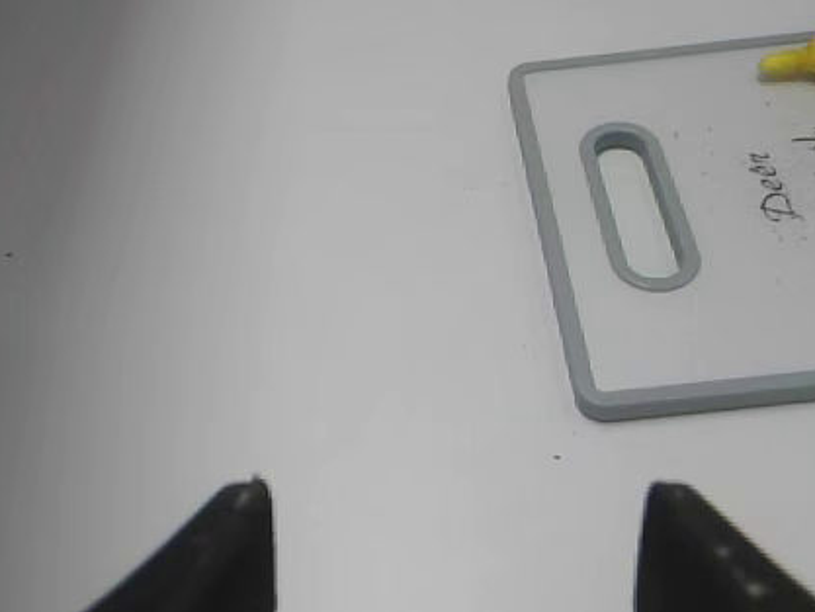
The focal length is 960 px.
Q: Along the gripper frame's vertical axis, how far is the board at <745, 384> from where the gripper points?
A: The gripper should go 9.5 cm down.
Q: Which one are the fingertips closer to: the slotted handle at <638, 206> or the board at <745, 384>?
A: The board is nearest.
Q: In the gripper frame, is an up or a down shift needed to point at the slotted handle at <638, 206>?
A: The gripper should go down.
